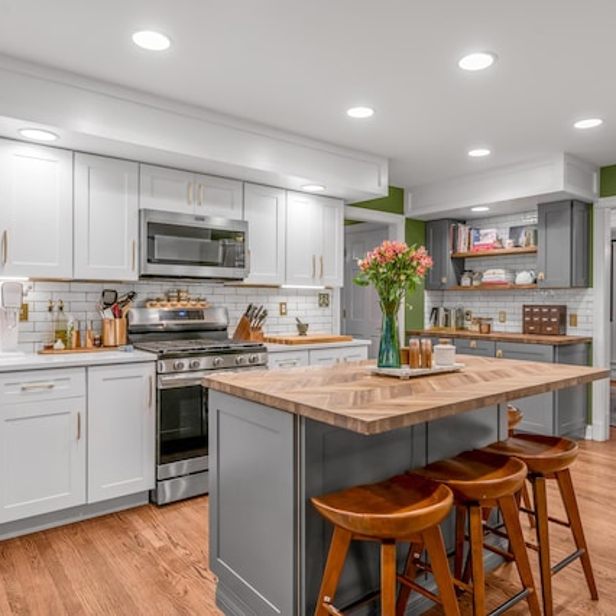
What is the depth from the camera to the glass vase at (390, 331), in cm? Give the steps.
Edge pixels: (389, 302), (388, 368)
Real size across the view ≈ 29.0 cm
Apparent size = sqrt((389 - 388)^2 + (368 - 302)^2) = 66 px
Focal length ≈ 530 px
Depth = focal length * real size / apparent size = 530 * 29.0 / 66 = 232.9 cm
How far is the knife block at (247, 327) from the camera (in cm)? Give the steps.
Edge pixels: (232, 337), (264, 337)
Real size across the view ≈ 26.7 cm
Apparent size = 264 - 232 = 32 px
Depth = focal length * real size / apparent size = 530 * 26.7 / 32 = 442.2 cm
